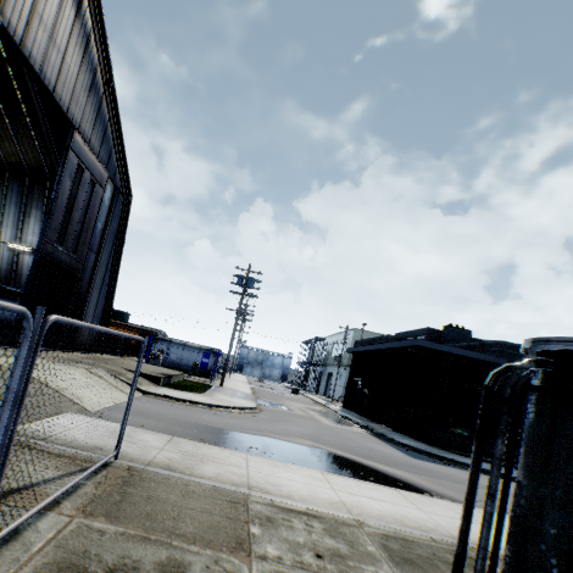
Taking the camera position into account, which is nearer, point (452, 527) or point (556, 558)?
point (556, 558)

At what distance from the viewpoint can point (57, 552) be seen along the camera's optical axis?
10.6 feet

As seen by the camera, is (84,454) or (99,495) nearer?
(99,495)

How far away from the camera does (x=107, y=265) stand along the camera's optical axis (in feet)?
82.5

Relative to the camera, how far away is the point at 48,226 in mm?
17036

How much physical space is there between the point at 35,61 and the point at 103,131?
21.1 ft

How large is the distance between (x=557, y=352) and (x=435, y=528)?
17.0 ft

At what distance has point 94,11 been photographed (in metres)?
18.3

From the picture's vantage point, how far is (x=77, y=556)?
3260 millimetres

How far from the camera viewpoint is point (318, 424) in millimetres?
21047

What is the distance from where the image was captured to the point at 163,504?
4.96 meters

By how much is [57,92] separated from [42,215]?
12.3 metres

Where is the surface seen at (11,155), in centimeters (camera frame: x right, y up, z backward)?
(-1815, 851, -2483)

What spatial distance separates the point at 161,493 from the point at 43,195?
27.0m

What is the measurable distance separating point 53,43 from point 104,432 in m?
15.9

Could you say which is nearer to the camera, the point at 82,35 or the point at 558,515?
the point at 558,515

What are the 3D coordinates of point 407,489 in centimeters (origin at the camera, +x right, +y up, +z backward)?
(328, -563, -1060)

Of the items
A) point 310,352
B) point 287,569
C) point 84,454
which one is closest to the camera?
point 287,569

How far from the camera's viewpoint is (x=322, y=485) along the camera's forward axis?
7.99 metres

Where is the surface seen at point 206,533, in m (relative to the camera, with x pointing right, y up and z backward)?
(-0.99, -3.06, -4.44)

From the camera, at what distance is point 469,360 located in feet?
88.1

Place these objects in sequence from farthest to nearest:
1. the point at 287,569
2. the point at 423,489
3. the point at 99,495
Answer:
the point at 423,489 > the point at 99,495 > the point at 287,569

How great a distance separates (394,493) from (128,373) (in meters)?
14.0
